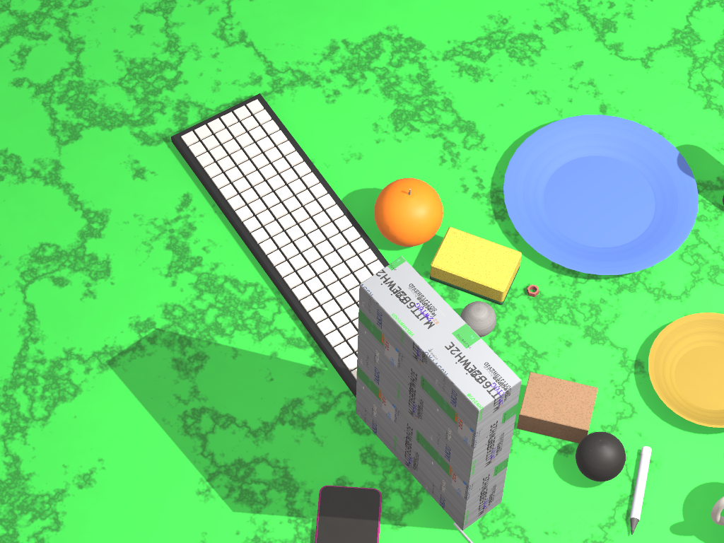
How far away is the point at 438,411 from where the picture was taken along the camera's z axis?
220.6 cm

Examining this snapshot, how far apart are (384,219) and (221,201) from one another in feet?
0.692

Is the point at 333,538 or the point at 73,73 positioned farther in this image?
the point at 73,73

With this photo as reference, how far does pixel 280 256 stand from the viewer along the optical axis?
2.522m

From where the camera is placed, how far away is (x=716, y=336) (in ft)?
8.138

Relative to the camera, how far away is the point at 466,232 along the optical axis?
2525mm

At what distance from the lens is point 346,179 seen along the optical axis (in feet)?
8.546

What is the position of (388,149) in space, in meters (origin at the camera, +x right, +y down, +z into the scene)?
(0.033, -0.154, 2.631)

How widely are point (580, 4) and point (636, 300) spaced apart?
18.19 inches

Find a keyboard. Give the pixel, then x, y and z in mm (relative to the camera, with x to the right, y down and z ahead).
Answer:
(287, 221), at (-91, -61, 2549)

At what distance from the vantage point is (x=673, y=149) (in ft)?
8.570

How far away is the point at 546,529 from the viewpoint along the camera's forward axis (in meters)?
2.351

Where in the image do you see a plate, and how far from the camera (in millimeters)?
(601, 194), 2594 millimeters

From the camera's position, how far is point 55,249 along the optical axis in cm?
254.2

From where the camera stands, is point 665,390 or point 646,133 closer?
point 665,390

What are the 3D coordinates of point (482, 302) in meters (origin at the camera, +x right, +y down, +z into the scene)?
(0.142, 0.036, 2.469)

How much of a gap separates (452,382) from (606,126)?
2.046 feet

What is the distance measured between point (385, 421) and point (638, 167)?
0.507m

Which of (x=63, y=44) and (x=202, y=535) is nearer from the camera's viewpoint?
(x=202, y=535)
